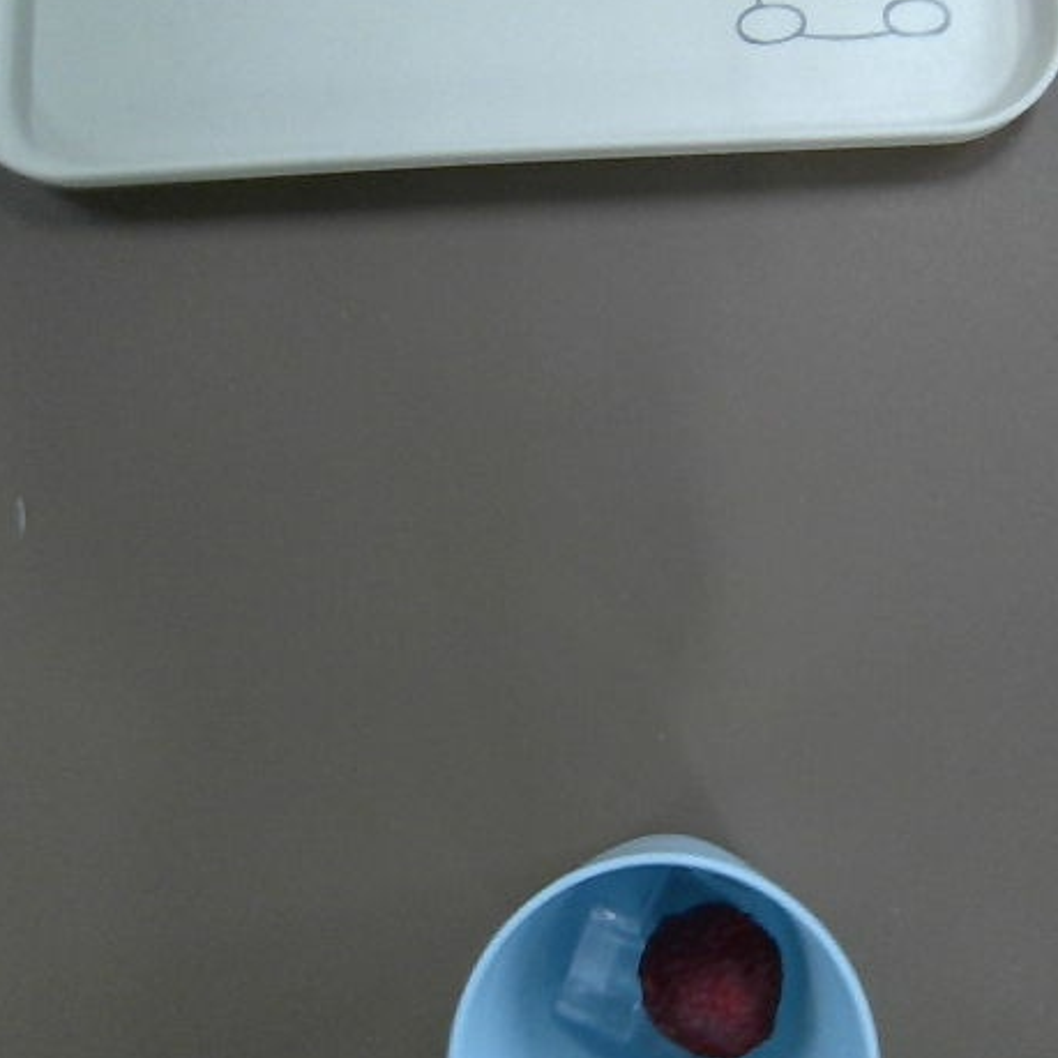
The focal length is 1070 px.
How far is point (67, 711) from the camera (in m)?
0.281
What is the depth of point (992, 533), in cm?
28.2
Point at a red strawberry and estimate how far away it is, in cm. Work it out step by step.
Position in the image: (708, 978)
Edge pixels: (641, 981), (782, 981)
Span in pixels = 782 − 641 = 141 px
Actual span ≈ 3.2 cm
Depth = focal length × actual span / span in pixels = 1070 × 3.2 / 141 = 24.3 cm
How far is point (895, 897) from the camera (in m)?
0.271
